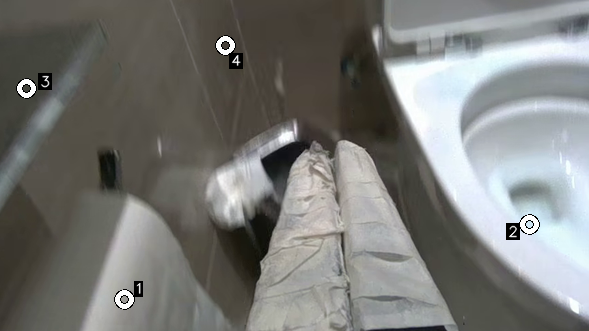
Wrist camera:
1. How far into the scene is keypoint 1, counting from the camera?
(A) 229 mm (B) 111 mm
(A) 229 mm
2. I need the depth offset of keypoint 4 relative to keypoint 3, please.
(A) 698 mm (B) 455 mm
(A) 698 mm
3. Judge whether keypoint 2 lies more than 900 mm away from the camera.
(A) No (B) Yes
(A) No
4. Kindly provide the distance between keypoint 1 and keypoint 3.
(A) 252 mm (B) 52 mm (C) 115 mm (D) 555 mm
(C) 115 mm
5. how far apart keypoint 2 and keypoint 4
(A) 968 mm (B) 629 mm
(B) 629 mm
